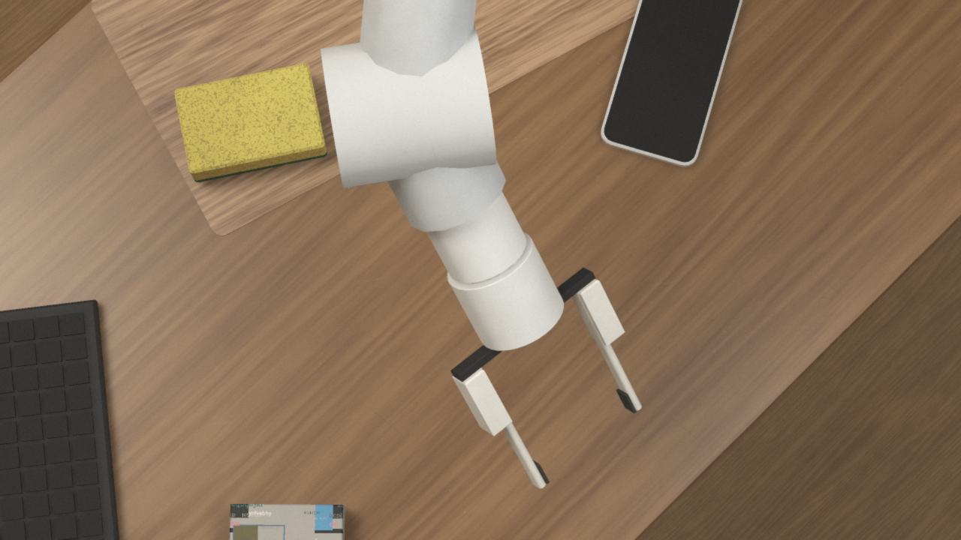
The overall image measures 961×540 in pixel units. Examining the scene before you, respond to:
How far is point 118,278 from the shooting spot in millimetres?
1588

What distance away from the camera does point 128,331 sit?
5.186 ft

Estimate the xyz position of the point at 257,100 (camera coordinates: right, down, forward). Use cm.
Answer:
(-17.0, -12.9, 158.1)

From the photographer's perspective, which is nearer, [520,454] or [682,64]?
[520,454]

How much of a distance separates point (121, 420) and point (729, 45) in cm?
55.0

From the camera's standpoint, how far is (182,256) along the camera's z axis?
159.2 centimetres

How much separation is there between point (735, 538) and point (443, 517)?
2.367ft

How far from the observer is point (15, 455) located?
1545 mm

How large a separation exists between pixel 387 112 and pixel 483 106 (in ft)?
0.183

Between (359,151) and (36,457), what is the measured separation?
1.554 ft

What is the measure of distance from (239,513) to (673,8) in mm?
513

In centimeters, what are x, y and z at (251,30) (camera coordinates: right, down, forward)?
(-17.9, -18.8, 162.6)

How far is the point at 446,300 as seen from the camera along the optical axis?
1587mm

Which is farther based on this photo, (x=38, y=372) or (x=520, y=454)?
(x=38, y=372)

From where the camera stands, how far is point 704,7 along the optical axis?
1.623 meters

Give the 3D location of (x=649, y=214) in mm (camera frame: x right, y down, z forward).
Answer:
(130, -43, 1601)

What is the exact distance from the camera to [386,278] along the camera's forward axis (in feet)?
5.216

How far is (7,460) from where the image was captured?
1.544m

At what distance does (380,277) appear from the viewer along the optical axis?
1590mm

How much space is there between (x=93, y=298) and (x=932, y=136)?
2.163 ft

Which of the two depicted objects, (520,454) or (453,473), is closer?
(520,454)
